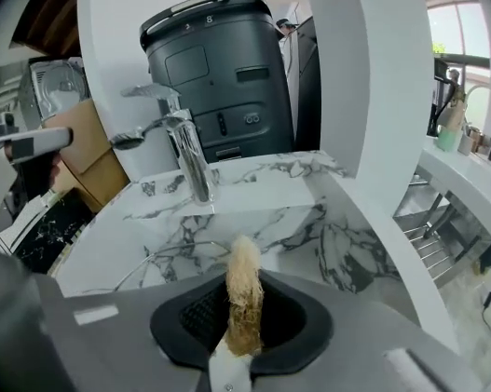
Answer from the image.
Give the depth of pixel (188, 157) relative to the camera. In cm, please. 19.0 centimetres.
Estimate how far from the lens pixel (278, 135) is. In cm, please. It's 54.1 centimetres away.
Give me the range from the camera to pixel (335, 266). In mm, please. Approximately 162 millimetres.
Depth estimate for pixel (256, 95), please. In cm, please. Maybe 45.0 centimetres.
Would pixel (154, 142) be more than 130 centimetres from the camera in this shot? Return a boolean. False
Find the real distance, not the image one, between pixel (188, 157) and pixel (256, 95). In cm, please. ~42.1 centimetres
